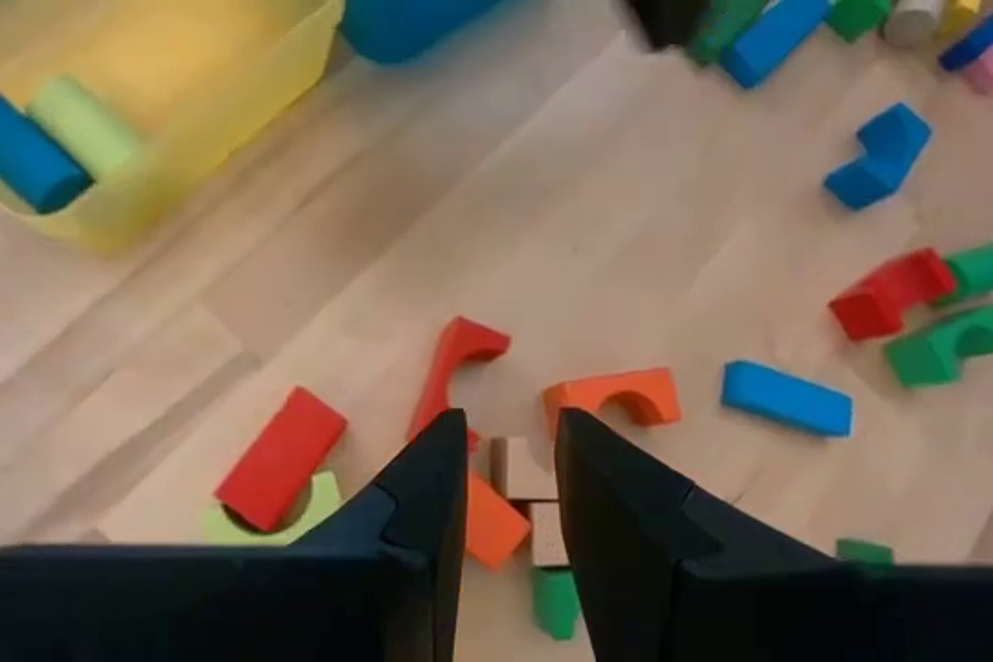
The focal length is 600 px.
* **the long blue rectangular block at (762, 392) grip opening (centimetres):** 2.8
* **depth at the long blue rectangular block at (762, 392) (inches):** 13.2
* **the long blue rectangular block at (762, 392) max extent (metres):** 0.077
